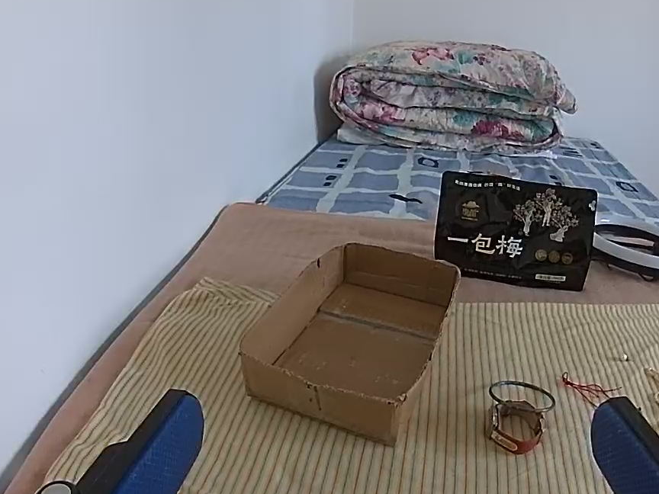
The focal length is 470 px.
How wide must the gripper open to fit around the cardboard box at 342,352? Approx. 18.5 centimeters
